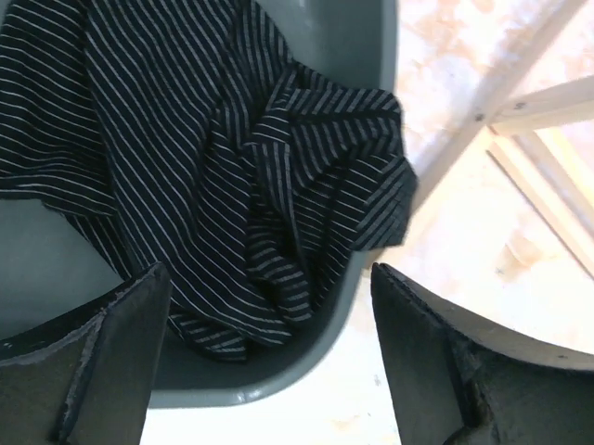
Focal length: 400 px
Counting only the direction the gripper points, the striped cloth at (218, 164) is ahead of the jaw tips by 65 mm.
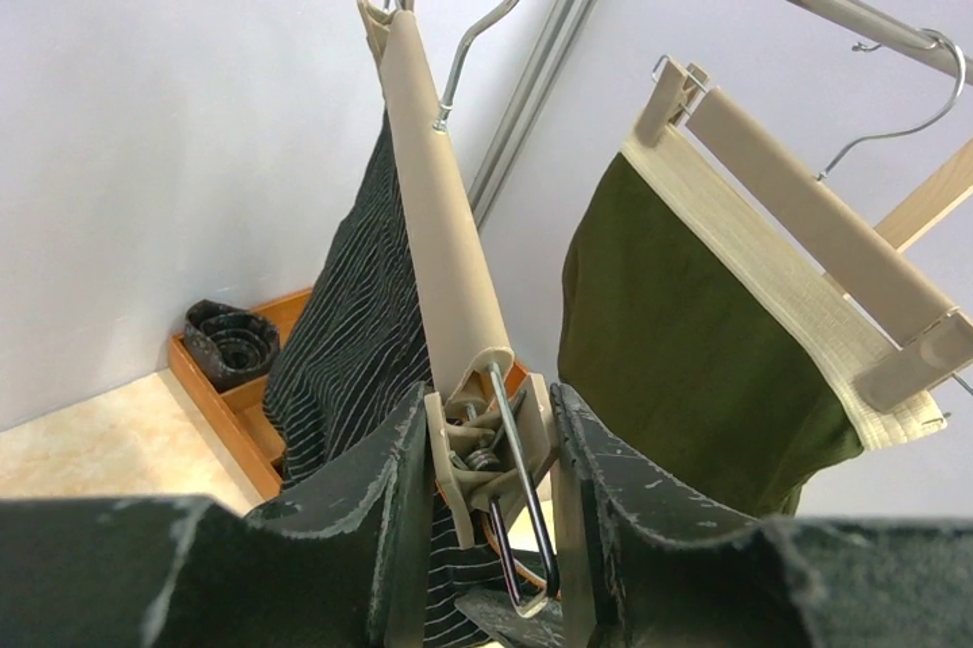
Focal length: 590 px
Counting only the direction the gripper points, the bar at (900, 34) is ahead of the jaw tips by 172 mm.
